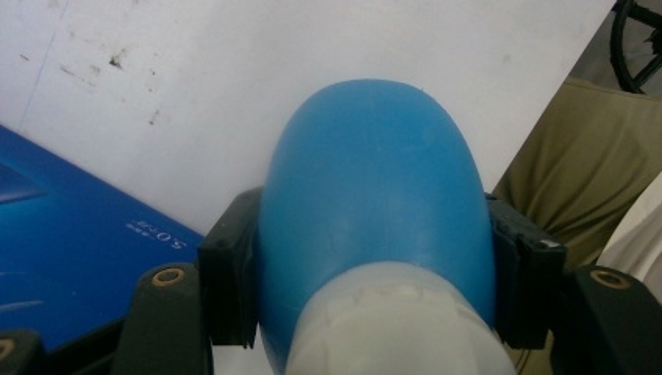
How far off is the bottle at (375, 194) from whoever took this picture, in cm? Number only.
=> 8
Which is closer to the camera if you compare the point at (595, 49) and the point at (183, 208)?
=> point at (183, 208)
So how far away from us is the point at (241, 166) in this picture, in cm? Number only.
=> 23
Depth to the point at (344, 144), please. I need it in cm. Number only.
=> 9
Distance between the point at (183, 208) and the bottle at (375, 194) please
I need it in cm. Number only.
=> 19
Which of the point at (625, 238) and the point at (121, 257) is at the front, depth-wise?
=> point at (121, 257)
